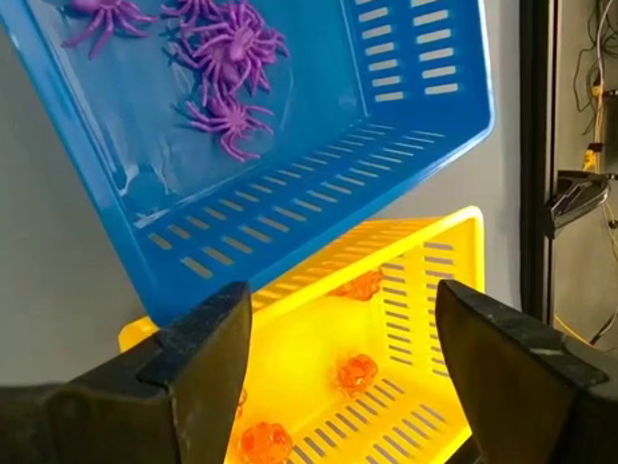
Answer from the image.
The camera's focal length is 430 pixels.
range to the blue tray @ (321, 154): 18.0cm
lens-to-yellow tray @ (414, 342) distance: 22.5cm
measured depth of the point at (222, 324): 7.9cm
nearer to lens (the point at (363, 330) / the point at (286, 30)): the point at (286, 30)
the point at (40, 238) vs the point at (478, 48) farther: the point at (478, 48)
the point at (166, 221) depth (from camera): 14.8cm
